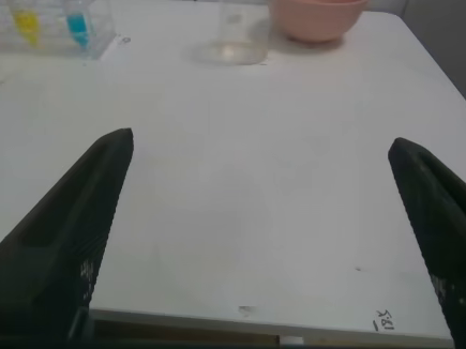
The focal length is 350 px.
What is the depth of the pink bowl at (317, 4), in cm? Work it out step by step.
Physical span ≈ 12.5 cm
Edge pixels: (271, 1), (359, 15)
Apparent span = √((359 - 271)² + (15 - 1)²) = 89 px
Distance from the camera = focal length × physical span / apparent span = 350 × 12.5 / 89 = 49.2 cm
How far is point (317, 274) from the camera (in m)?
0.251
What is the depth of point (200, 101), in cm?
41.2
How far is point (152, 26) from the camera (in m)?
0.571
